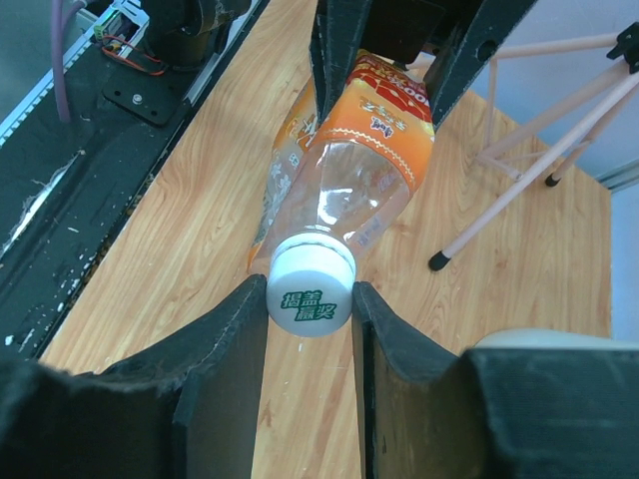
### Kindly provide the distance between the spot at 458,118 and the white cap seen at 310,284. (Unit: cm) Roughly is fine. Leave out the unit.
63

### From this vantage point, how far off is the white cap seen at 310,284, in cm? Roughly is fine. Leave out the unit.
14

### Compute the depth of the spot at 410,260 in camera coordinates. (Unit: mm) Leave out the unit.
550

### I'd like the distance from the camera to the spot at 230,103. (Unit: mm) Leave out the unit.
509

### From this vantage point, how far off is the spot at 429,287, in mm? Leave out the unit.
549

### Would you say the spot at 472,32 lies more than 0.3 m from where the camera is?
No

